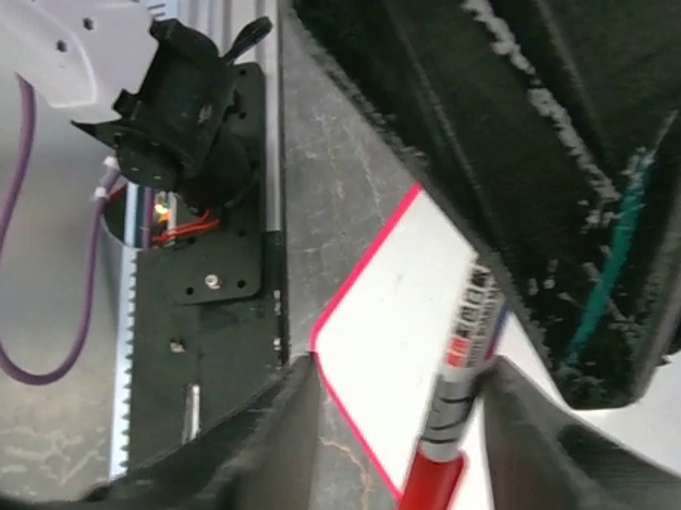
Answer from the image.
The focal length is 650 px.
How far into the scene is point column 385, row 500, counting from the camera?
About 40.3cm.
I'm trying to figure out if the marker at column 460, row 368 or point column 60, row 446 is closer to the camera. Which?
The marker at column 460, row 368.
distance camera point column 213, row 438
About 9.2cm.
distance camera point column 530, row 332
About 9.8cm.
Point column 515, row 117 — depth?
About 8.3cm.
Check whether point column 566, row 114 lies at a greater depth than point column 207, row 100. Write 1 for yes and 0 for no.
0
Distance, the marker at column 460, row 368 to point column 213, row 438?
About 5.3cm.
